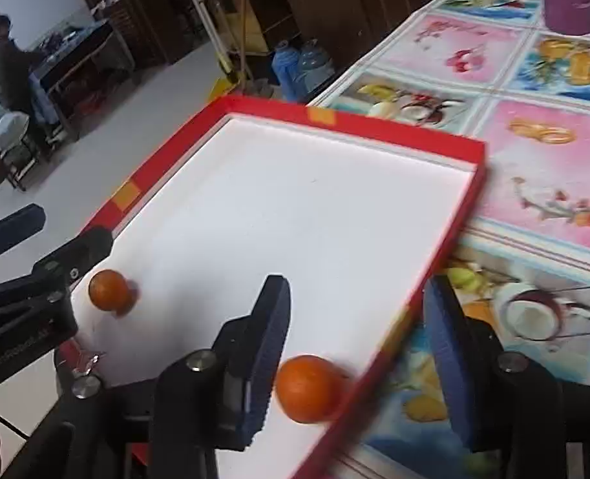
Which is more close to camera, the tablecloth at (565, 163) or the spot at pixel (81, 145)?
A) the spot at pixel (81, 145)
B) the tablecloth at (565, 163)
B

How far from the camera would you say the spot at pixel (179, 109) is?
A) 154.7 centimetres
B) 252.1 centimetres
B

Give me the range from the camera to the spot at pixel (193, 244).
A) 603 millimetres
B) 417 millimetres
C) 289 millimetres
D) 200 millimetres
C

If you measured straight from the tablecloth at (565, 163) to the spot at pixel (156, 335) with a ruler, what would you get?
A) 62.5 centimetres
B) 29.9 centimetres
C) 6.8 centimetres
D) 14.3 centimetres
B

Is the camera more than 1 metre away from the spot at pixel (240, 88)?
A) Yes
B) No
A

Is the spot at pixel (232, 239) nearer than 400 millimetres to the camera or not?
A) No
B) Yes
B

